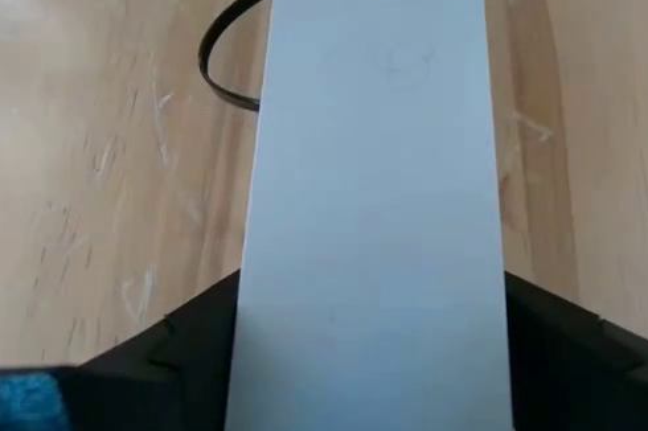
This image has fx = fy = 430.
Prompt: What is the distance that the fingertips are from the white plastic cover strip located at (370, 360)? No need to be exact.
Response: 0.03 m

